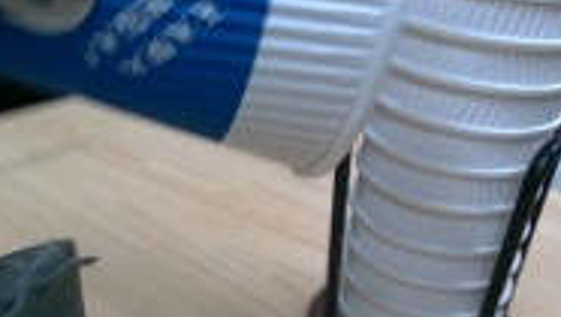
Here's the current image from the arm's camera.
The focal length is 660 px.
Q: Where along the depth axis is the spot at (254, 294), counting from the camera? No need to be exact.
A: 34 cm
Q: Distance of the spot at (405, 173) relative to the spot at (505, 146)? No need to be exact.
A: 4 cm
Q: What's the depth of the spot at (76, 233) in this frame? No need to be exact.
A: 38 cm
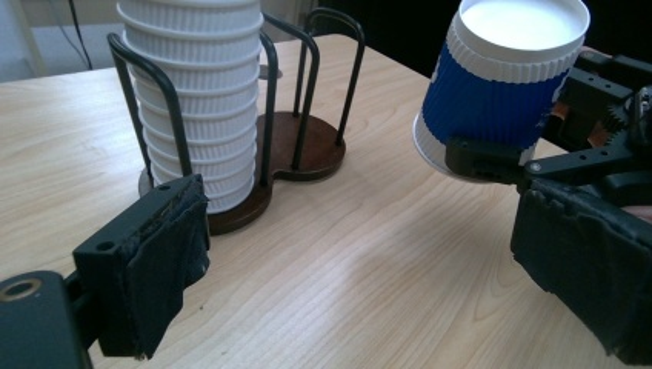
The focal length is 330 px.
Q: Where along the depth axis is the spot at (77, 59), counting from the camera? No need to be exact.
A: 133 cm
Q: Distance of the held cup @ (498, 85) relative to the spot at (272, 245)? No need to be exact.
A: 18 cm
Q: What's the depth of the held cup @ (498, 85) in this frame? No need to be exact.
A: 16 cm
